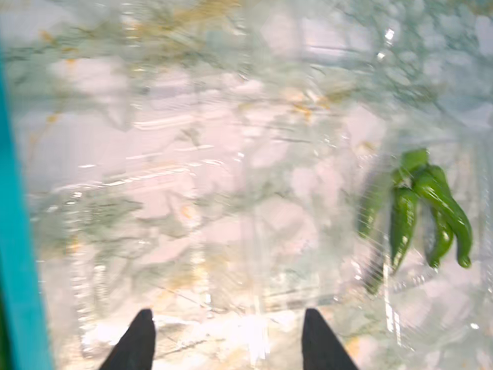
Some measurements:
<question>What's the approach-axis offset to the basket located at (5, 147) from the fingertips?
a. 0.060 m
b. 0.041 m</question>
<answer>a. 0.060 m</answer>
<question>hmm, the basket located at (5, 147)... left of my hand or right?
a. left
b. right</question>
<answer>a. left</answer>
